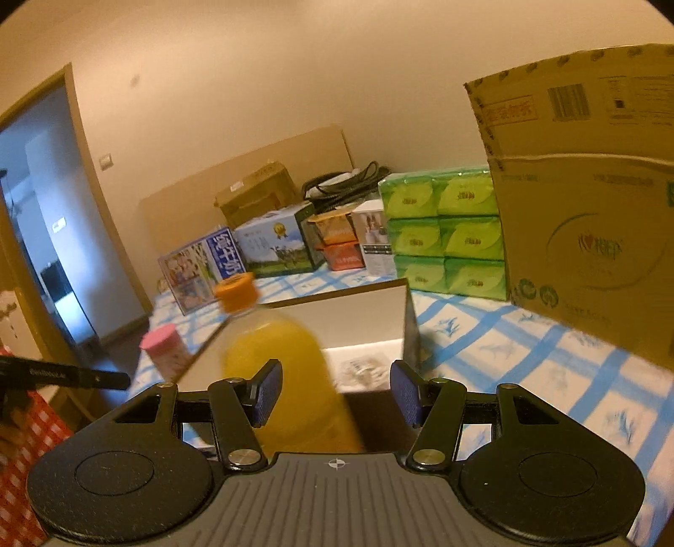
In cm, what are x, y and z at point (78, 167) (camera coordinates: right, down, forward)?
(-245.9, -117.3, 206.7)

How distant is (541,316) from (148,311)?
2033mm

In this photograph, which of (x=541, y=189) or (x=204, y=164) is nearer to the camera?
(x=541, y=189)

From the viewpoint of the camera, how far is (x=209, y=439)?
41.9 cm

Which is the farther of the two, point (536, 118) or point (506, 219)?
point (506, 219)

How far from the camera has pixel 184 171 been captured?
162.2 cm

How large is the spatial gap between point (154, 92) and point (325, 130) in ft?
3.79

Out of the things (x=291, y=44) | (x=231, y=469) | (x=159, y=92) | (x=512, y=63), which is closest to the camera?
(x=231, y=469)

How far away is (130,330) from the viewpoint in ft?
8.86

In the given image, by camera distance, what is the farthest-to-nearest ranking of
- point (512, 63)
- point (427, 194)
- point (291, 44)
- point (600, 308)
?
point (291, 44)
point (512, 63)
point (427, 194)
point (600, 308)

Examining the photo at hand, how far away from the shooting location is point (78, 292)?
2.39 m

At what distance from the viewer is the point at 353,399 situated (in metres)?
0.30

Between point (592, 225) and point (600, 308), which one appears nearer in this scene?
point (592, 225)

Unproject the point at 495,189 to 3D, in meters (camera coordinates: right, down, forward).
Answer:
(0.262, -0.166, 0.454)

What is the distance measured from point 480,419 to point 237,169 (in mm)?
1886

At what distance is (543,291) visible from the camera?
443 millimetres

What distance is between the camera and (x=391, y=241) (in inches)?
27.46

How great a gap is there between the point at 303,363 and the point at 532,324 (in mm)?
423

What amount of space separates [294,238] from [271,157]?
1.03 metres

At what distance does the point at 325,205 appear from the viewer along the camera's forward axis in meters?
1.51

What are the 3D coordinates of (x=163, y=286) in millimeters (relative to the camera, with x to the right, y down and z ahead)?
(-929, -18, 1508)

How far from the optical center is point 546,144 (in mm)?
316

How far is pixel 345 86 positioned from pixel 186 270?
1400mm
